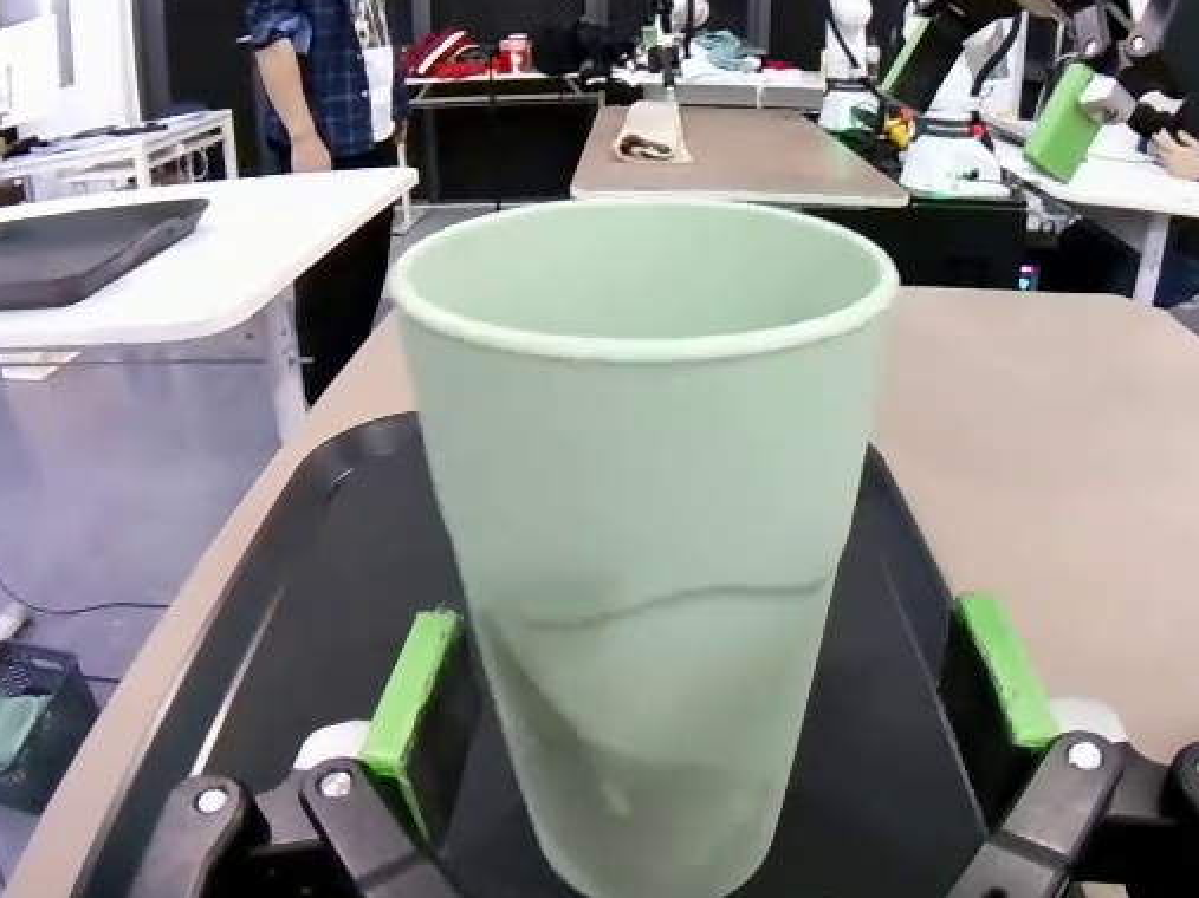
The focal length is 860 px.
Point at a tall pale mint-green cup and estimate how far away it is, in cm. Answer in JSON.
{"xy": [649, 374], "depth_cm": 11.3}
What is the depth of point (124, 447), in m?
2.133
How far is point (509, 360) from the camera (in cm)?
11.3
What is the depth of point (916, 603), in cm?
30.4
